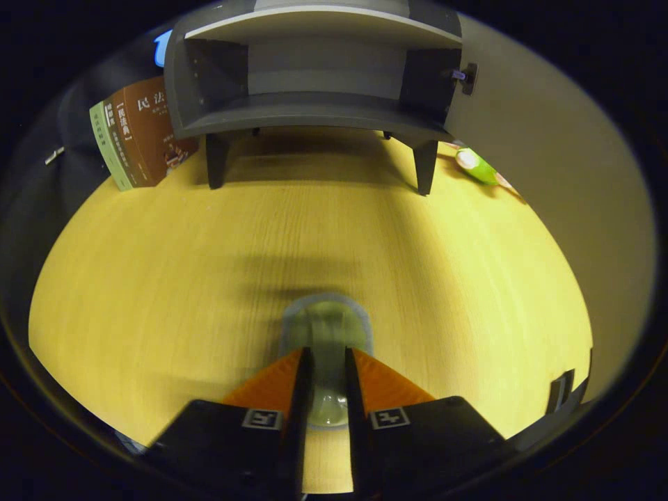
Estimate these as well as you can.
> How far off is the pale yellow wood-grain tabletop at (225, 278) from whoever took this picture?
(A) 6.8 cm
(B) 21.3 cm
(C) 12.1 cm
(B)
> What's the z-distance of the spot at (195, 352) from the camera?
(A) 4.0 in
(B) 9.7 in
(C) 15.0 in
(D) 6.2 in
(D)
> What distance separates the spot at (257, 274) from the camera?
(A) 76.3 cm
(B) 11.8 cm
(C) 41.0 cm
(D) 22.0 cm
(D)
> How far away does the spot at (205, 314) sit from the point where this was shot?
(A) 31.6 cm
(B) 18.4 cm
(B)
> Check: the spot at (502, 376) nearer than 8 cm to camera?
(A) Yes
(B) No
(B)
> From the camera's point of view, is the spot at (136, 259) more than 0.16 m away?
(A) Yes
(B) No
(A)
